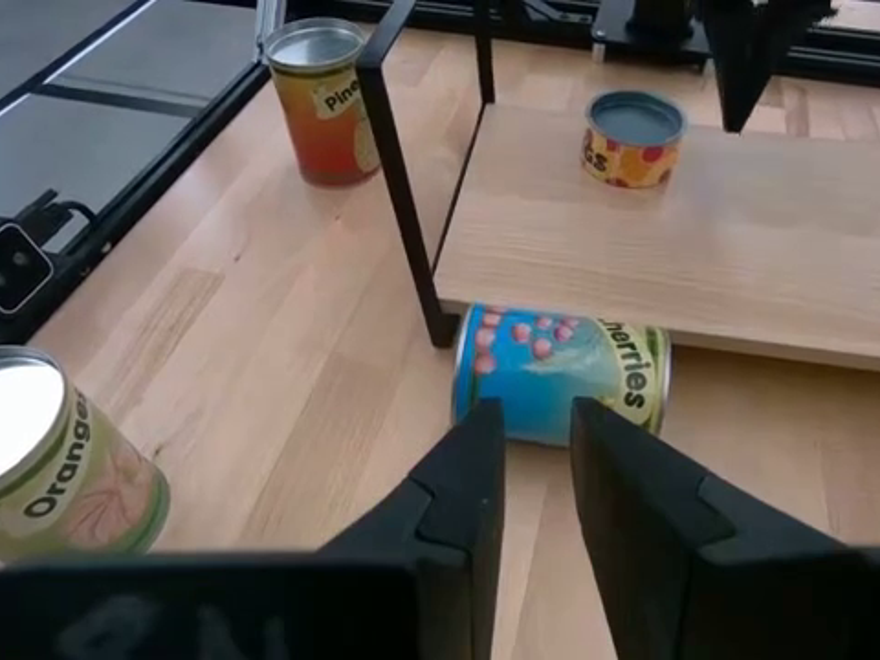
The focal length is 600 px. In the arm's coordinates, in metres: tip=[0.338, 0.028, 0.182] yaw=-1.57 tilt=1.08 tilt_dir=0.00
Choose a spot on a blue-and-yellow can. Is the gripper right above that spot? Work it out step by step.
Blue-and-yellow can: at (565, 374)
Where the gripper would land: below the image
Error right in the image ≈ 0.022 m
Error up in the image ≈ 0.110 m
Image right, in the arm's axes = (cos(yaw), sin(yaw)) = (cos(-1.57), sin(-1.57)) = (0.001, -1.000)
Image up, in the arm's axes = (-sin(yaw), cos(yaw)) = (1.000, 0.001)
Move = error right × image right + error up × image up = 0.022 × (0.001, -1.000) + 0.110 × (1.000, 0.001) = (0.110, -0.022) m
Goal = tip + move = (0.338, 0.028) + (0.110, -0.022) = (0.448, 0.006) m
Distance to move = √(0.110² + (-0.022)²) = 0.112 m
Lined up (within 0.02 m)? 0.112 ≥ 0.02, so no
